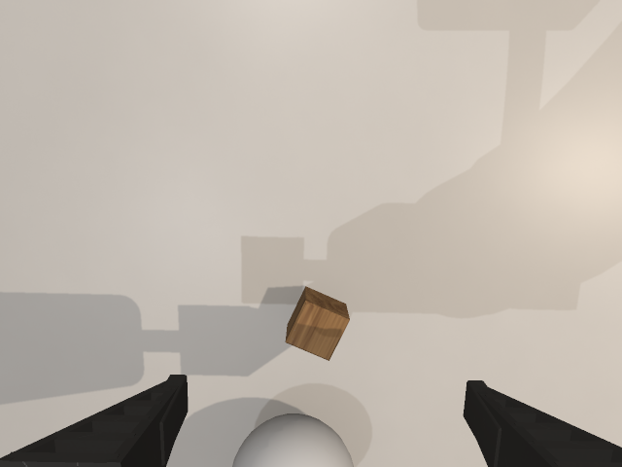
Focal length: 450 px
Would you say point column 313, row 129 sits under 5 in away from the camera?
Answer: No
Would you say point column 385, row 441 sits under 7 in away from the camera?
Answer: No
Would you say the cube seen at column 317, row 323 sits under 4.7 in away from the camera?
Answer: No
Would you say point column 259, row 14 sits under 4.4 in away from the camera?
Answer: No
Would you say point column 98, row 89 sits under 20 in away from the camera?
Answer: Yes
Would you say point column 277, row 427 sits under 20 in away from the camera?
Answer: Yes
